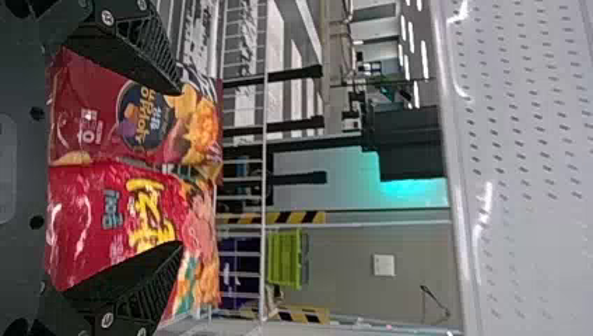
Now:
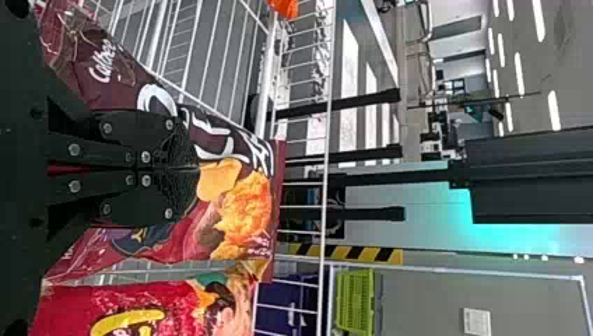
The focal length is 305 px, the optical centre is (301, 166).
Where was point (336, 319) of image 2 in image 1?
[268, 275]
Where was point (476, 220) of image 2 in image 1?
[382, 179]
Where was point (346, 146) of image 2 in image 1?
[273, 119]
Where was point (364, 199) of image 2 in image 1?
[291, 165]
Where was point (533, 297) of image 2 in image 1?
[424, 240]
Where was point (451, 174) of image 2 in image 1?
[362, 140]
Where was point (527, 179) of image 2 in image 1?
[419, 143]
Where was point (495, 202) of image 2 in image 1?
[396, 162]
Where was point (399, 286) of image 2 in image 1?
[322, 243]
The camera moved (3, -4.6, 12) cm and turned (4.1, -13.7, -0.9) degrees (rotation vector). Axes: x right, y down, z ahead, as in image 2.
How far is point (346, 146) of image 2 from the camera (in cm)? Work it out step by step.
Match in image 1: (273, 119)
Lens distortion: small
Corrected for the turn = (273, 119) rotated by (-4.1, 13.7, 0.9) degrees = (347, 141)
Shift in y = 141 - 146 = -5 px, too small to triangulate
Depth: about 359.7 cm
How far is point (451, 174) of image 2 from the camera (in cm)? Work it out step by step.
Match in image 1: (362, 140)
Lens distortion: small
Corrected for the turn = (362, 140) rotated by (-4.1, 13.7, 0.9) degrees = (443, 162)
Shift in y = 162 - 174 = -12 px
Pixels from centre = 162 - 166 = -4 px
Depth = (focal length * move down - pixels from centre * move ahead) / shift = (305 * (-4.6) - (-4) * 12) / (-12) = (-1403 - (-48)) / (-12) = -1355 / (-12) = 112.9 cm
